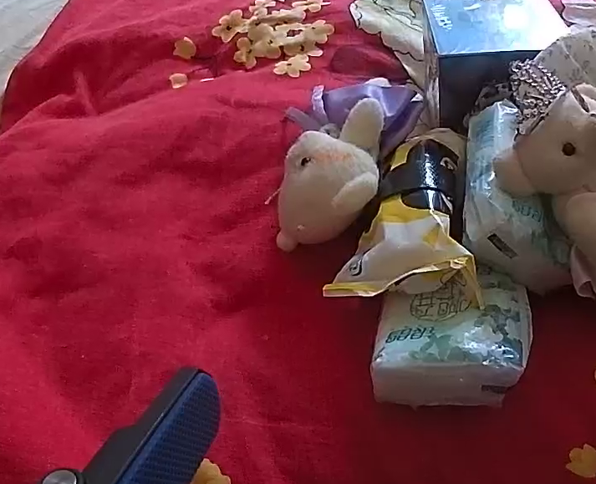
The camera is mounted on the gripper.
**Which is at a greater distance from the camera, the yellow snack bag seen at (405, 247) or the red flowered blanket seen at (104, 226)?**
red flowered blanket

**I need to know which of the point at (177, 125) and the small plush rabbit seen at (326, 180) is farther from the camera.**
point at (177, 125)

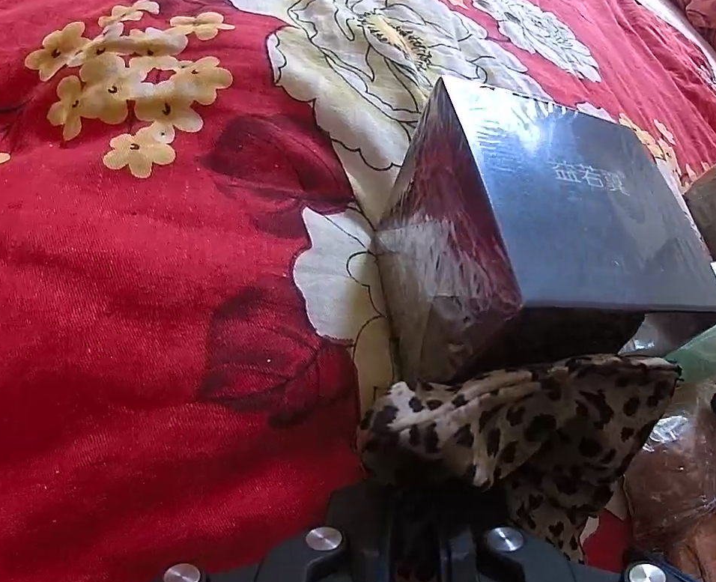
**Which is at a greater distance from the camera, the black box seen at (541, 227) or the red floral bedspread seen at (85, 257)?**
red floral bedspread

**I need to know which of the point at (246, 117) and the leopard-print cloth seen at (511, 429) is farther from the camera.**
point at (246, 117)

